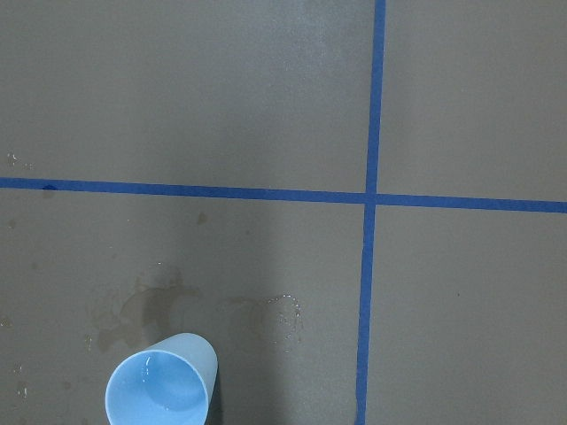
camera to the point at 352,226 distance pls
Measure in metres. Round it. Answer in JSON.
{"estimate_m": 0.38}

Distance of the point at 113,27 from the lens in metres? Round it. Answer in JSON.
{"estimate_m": 0.39}

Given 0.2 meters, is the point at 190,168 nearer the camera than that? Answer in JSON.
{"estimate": false}

